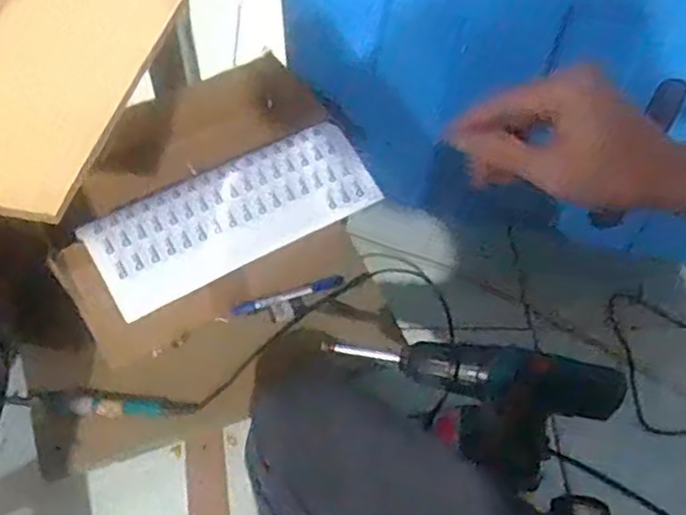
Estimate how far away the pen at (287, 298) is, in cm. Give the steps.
Edge pixels: (231, 314), (344, 280)
Real size across the line of sight: about 13.5 cm
Size in the image = sqrt((344 - 231)^2 + (314 - 280)^2) = 118 px
Focal length: about 690 px
Distance = focal length * real size / size in the image = 690 * 13.5 / 118 = 78.9 cm
